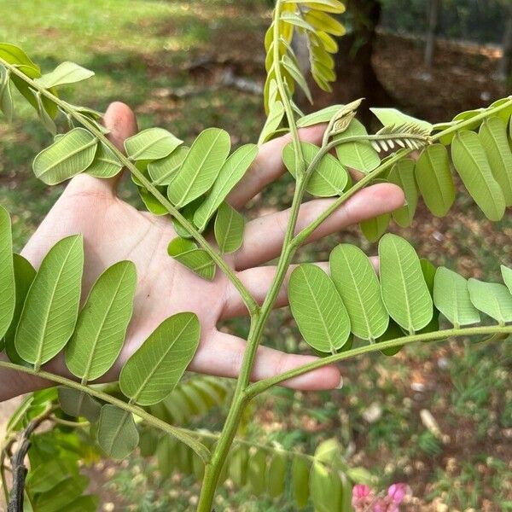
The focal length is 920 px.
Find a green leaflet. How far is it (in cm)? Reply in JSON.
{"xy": [52, 303], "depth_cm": 37.9}
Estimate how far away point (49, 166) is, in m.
0.423
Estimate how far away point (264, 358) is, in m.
0.406
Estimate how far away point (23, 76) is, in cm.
42.4
